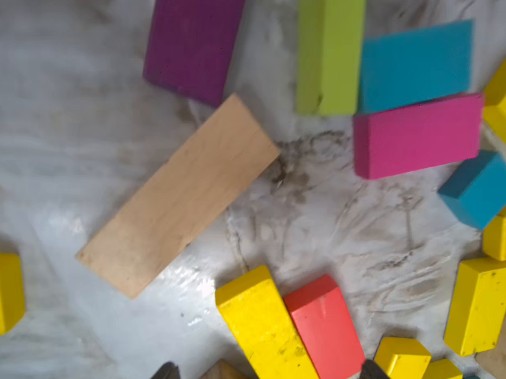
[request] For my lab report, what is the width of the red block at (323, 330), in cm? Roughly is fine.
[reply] About 3 cm.
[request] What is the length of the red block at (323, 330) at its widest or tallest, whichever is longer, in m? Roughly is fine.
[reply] It comes to about 0.06 m.
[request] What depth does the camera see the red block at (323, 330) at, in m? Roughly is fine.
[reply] Looks like 0.15 m.
